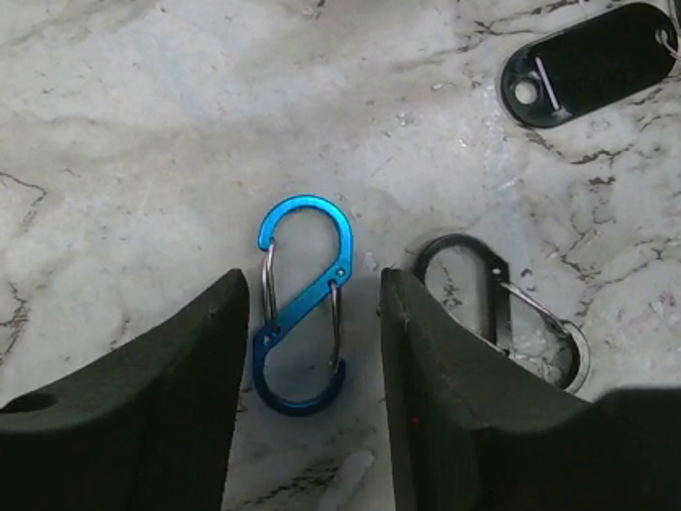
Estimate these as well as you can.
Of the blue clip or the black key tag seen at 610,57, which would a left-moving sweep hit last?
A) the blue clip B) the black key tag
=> A) the blue clip
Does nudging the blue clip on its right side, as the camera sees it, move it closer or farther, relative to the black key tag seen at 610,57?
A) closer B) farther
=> B) farther
